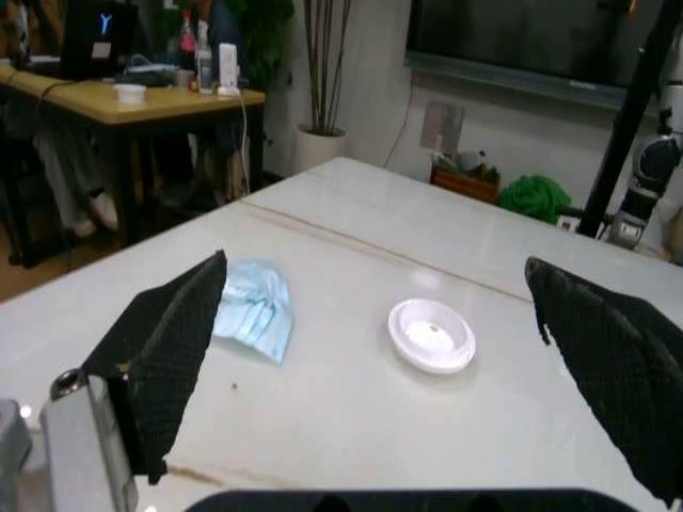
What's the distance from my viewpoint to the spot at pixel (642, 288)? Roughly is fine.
0.6 m.
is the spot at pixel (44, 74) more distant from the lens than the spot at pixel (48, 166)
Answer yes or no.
No.
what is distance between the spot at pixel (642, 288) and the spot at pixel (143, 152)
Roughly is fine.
2.4 m.
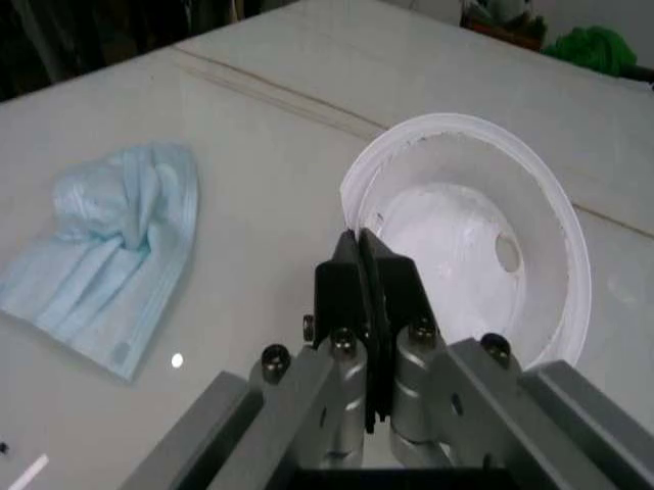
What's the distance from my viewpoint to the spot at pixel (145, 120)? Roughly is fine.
0.3 m.
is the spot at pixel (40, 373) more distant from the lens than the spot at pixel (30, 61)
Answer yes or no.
No.
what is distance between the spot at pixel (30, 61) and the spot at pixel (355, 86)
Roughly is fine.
2.1 m.
